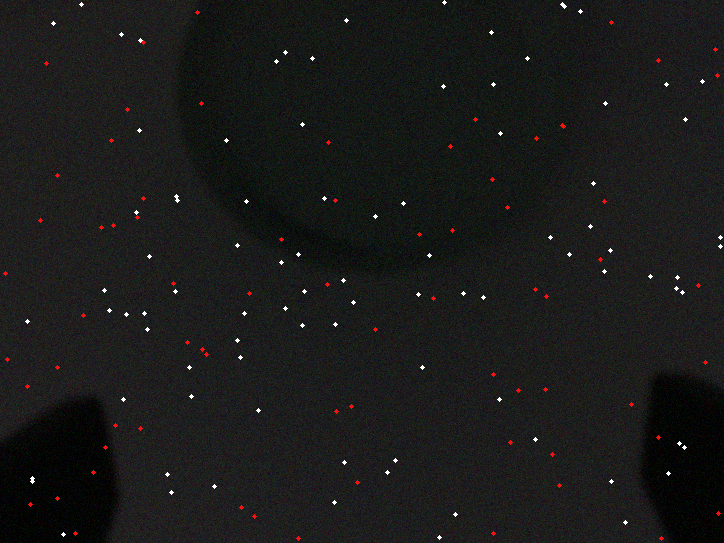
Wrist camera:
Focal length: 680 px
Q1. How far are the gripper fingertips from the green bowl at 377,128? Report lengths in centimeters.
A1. 23.2 centimetres

